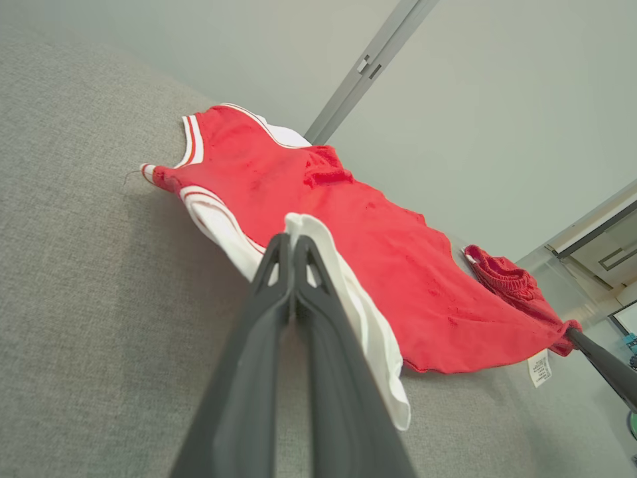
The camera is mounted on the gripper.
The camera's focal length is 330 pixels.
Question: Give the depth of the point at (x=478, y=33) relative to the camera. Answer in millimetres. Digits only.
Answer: 691

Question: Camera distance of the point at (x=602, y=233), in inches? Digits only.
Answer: 137.4

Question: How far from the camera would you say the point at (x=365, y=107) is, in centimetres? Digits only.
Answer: 75.2

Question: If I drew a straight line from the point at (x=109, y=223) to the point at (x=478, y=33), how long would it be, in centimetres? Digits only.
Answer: 80.8

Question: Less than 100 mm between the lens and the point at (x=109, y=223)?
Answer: No

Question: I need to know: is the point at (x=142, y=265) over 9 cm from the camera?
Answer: Yes

